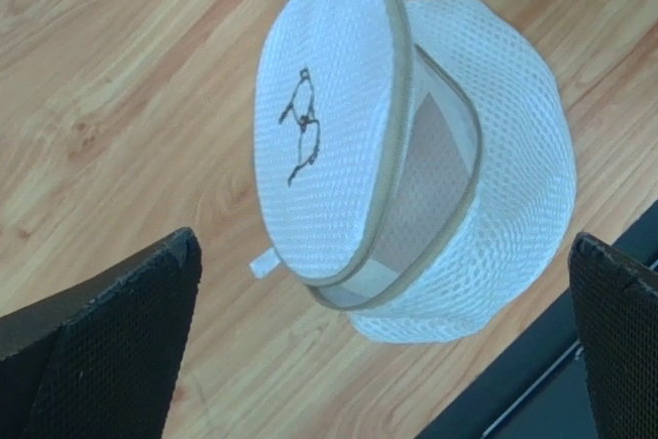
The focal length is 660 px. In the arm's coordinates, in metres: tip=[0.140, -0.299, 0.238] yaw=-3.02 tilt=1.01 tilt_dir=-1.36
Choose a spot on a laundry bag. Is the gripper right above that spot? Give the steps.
Laundry bag: pixel (488, 159)
Where the gripper would land: (427, 249)
Error right in the image ≈ 0.025 m
Error up in the image ≈ 0.038 m
Image right, in the arm's axes = (cos(yaw), sin(yaw)) = (cos(-3.02), sin(-3.02)) = (-0.993, -0.121)
Image up, in the arm's axes = (-sin(yaw), cos(yaw)) = (0.121, -0.993)
Move = error right × image right + error up × image up = 0.025 × (-0.993, -0.121) + 0.038 × (0.121, -0.993) = (-0.020, -0.041) m
Target = tip + move = (0.140, -0.299) + (-0.020, -0.041) = (0.120, -0.340) m
Length of the move = √((-0.020)² + (-0.041)²) = 0.046 m
Lined up (within 0.02 m)? 0.046 ≥ 0.02, so no
